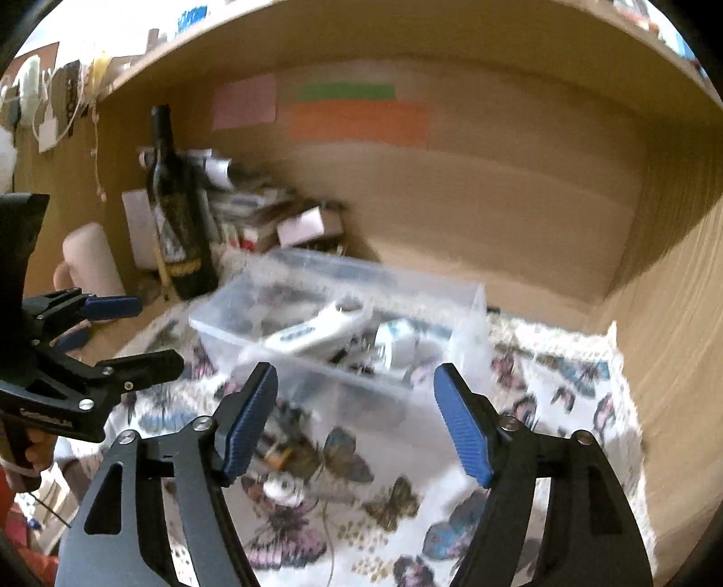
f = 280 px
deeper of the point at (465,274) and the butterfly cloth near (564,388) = point at (465,274)
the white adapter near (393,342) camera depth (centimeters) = 26.0
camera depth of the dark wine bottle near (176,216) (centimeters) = 29.9
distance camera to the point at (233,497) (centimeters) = 16.2
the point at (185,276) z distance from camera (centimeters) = 34.6
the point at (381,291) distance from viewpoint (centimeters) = 35.0
